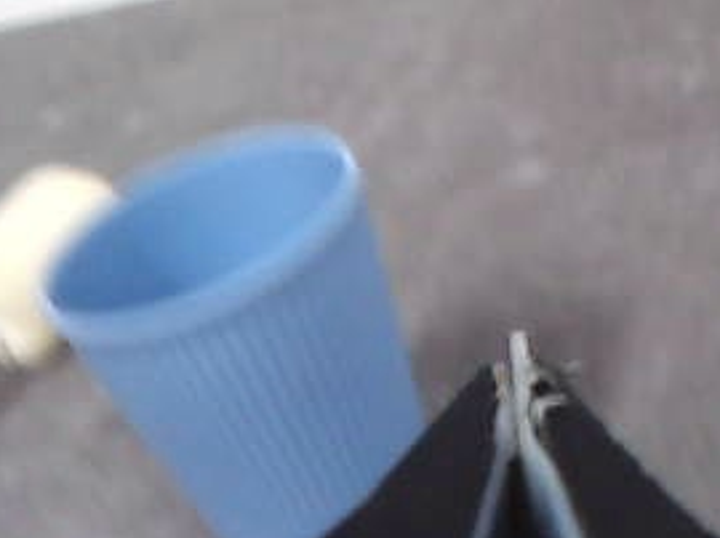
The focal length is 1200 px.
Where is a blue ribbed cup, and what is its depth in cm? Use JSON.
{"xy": [225, 302], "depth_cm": 26.5}
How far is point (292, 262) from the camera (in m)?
0.27
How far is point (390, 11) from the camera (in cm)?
72.8
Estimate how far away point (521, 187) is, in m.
0.49
